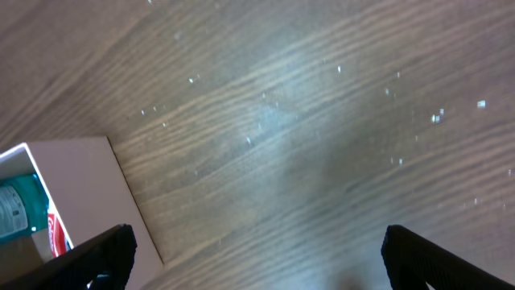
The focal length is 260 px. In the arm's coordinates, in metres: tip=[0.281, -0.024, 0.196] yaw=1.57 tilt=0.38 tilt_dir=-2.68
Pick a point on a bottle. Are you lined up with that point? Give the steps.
Bottle: at (24, 198)
Going straight down, the gripper lands at: (287, 158)
Offset right in the picture ≈ -0.329 m
Offset up in the picture ≈ -0.058 m
Picture right, in the arm's axes = (cos(yaw), sin(yaw)) = (cos(1.57), sin(1.57)) = (0.001, 1.000)
Picture up, in the arm's axes = (-sin(yaw), cos(yaw)) = (-1.000, 0.001)
Move = offset right * picture right + offset up * picture up = -0.329 * (0.001, 1.000) + (-0.058) * (-1.000, 0.001) = (0.058, -0.329) m
Target = tip + move = (0.281, -0.024) + (0.058, -0.329) = (0.339, -0.353) m
Distance to move = sqrt(0.058^2 + (-0.329)^2) = 0.334 m
Lined up (within 0.02 m)? 0.334 >= 0.02, so no
